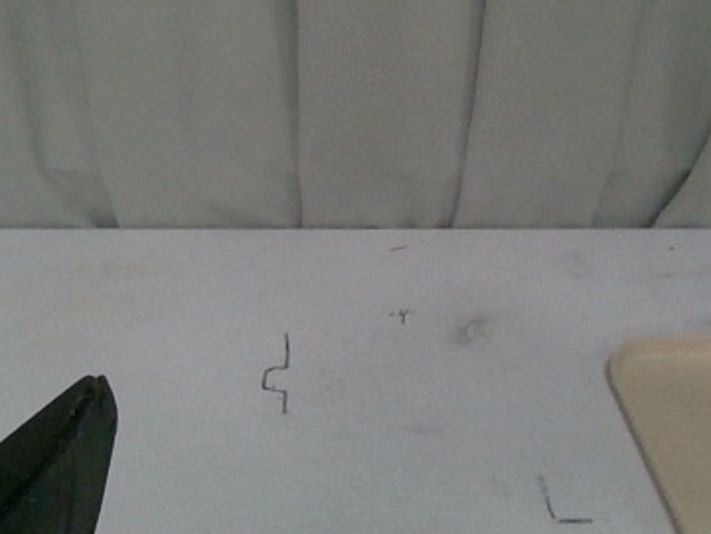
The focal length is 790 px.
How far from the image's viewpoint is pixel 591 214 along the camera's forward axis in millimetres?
615

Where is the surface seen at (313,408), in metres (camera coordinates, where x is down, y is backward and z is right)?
(0.082, -0.466, -0.025)

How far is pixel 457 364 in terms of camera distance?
498 mm

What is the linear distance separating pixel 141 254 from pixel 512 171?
287 millimetres

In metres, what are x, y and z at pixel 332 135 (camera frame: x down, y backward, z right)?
(-0.094, -0.561, -0.016)

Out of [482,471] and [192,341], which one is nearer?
[482,471]

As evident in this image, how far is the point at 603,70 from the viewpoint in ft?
1.739

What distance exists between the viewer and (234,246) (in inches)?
23.99

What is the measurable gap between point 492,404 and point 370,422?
0.074 metres

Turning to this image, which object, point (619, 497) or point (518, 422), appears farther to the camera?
point (518, 422)

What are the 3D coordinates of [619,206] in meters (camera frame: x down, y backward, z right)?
(-0.047, -0.616, 0.206)

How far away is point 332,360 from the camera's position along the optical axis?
0.500 m

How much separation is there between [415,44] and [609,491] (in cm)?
29.6

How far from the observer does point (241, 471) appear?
0.426 metres

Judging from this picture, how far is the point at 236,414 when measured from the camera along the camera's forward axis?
1.511 feet

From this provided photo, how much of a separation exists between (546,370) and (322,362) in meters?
0.138

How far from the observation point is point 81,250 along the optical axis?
0.603m

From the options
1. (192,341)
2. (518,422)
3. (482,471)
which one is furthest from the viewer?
(192,341)

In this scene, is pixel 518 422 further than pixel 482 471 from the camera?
Yes

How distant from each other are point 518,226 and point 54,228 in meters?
0.370

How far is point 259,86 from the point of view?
0.535 meters

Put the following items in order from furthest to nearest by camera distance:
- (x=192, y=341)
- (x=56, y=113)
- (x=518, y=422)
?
(x=56, y=113) > (x=192, y=341) > (x=518, y=422)

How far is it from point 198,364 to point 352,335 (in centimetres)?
10.0
